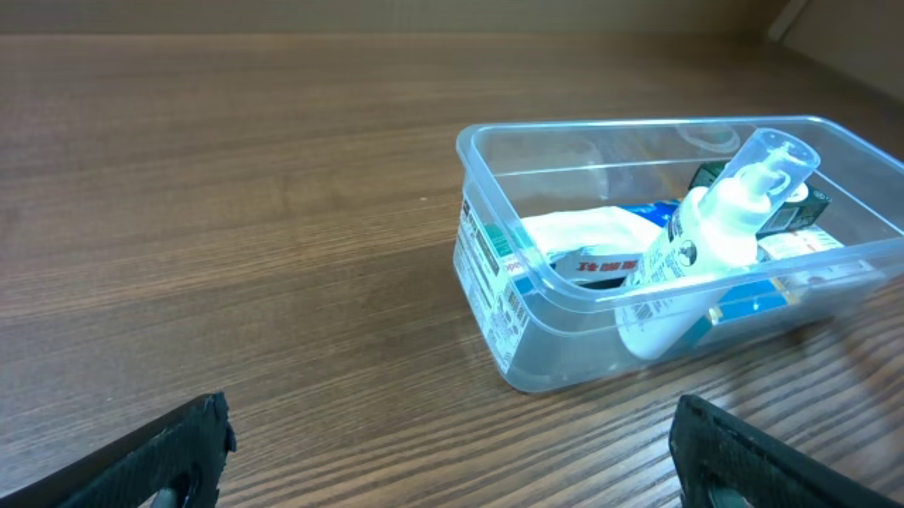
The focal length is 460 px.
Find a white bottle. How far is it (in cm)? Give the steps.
Position in the image: (704, 246)
Opposite edges: (630, 349), (790, 136)
Apparent size = sqrt((790 - 630)^2 + (349 - 136)^2) = 266 px
Actual size: about 12.5 cm
Distance = focal length * actual size / apparent size = 460 * 12.5 / 266 = 21.6 cm
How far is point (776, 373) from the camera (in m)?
0.30
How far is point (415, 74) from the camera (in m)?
0.52
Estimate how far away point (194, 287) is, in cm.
27.2
